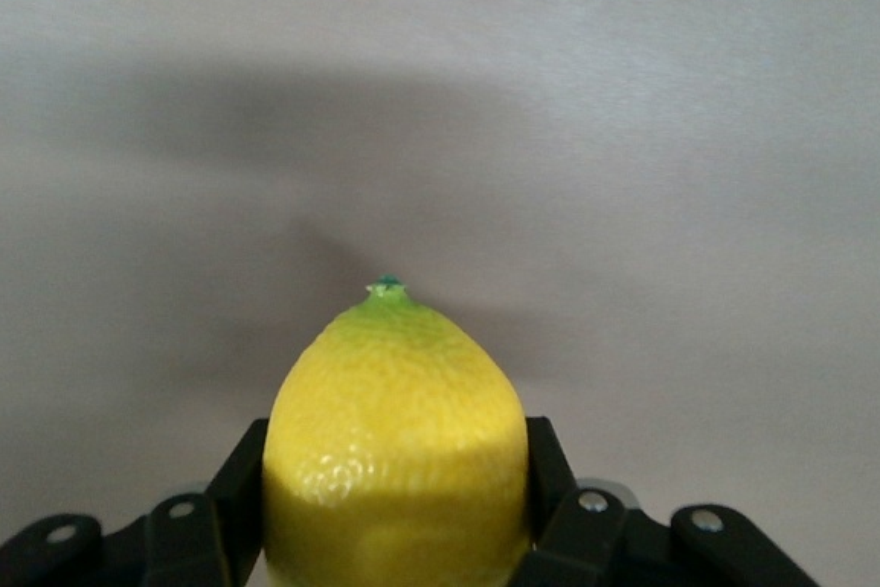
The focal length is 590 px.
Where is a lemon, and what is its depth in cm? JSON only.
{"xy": [395, 461], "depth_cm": 11.2}
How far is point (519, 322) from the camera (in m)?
0.210
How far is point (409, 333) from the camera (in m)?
0.135
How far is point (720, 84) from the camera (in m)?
0.192
